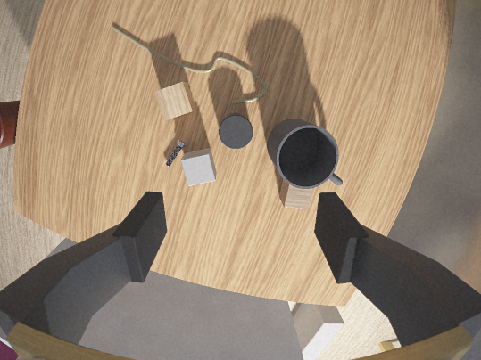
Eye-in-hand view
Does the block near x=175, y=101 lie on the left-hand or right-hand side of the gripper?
left
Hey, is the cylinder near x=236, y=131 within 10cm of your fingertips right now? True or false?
false
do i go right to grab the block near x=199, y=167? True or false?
false
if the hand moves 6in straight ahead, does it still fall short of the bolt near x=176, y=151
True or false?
true
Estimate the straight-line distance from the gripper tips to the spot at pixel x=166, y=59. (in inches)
12.0in
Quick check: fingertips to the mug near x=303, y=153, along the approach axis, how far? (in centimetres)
27.7cm
